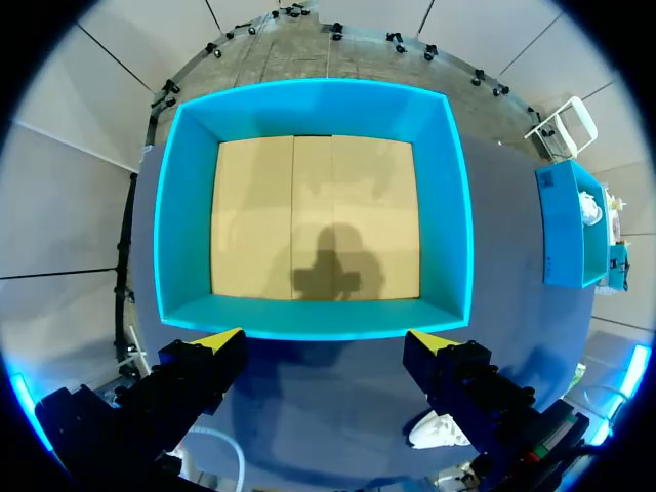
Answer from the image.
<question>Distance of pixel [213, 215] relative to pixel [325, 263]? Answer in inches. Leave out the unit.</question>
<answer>8.3</answer>
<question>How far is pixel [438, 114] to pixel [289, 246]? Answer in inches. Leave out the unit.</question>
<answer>11.9</answer>
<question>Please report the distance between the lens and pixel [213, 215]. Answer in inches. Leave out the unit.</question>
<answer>13.3</answer>
